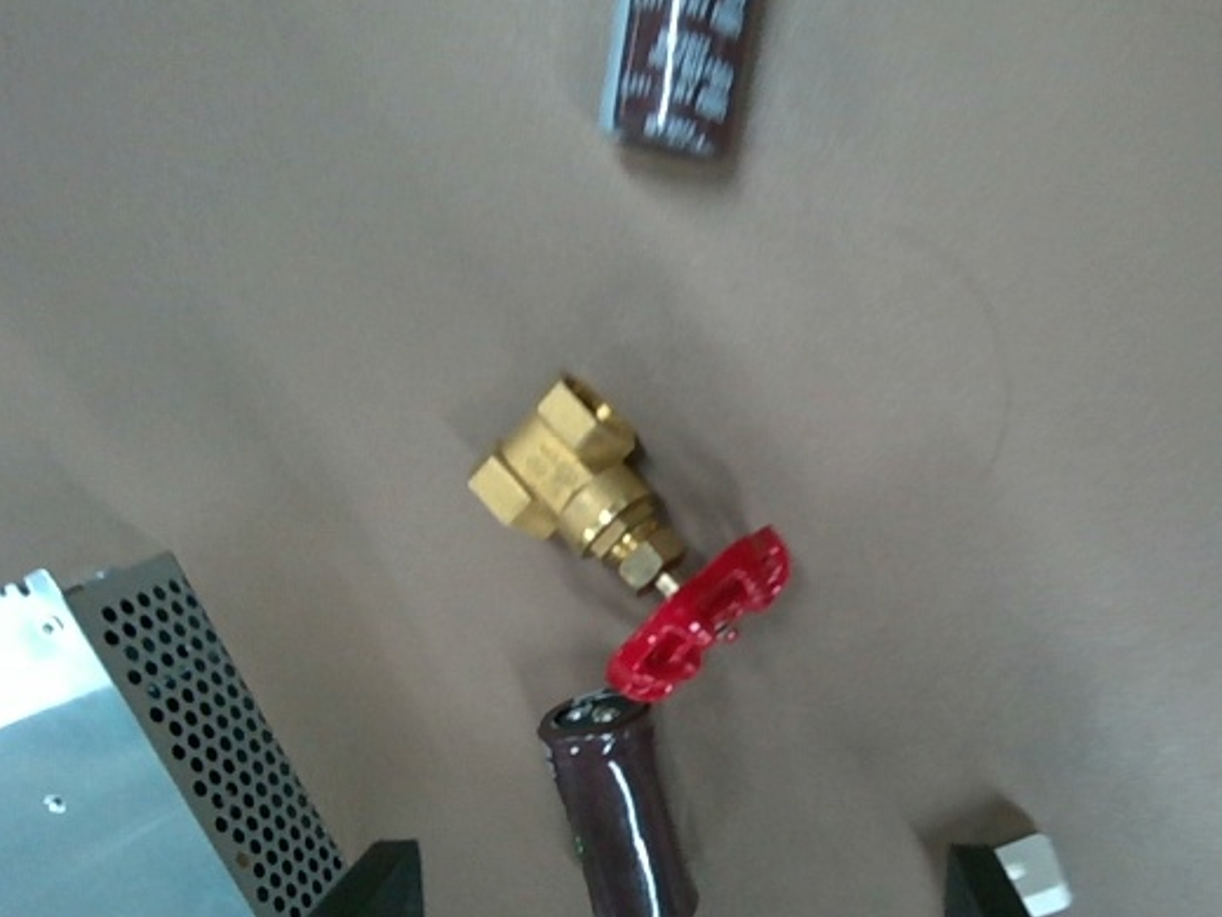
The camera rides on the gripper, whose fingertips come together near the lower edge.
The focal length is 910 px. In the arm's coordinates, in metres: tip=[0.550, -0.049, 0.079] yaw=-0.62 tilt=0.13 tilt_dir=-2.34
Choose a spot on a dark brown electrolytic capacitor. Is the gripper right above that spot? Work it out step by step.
Dark brown electrolytic capacitor: pixel (600, 734)
Going straight down, the gripper lands at: (709, 712)
Gap right in the picture ≈ -0.026 m
Gap up in the picture ≈ 0.005 m (measured in the arm's xy plane; from this camera angle, the point appears below the landing spot)
Picture right, in the arm's axes = (cos(yaw), sin(yaw)) = (cos(-0.62), sin(-0.62)) = (0.814, -0.581)
Picture up, in the arm's axes = (-sin(yaw), cos(yaw)) = (0.581, 0.814)
Move = gap right × picture right + gap up × picture up = -0.026 × (0.814, -0.581) + 0.005 × (0.581, 0.814) = (-0.018, 0.019) m
Target = tip + move = (0.550, -0.049) + (-0.018, 0.019) = (0.532, -0.030) m
Distance to move = √((-0.018)² + 0.019²) = 0.026 m
Lined up (within 0.02 m)? 0.026 ≥ 0.02, so no
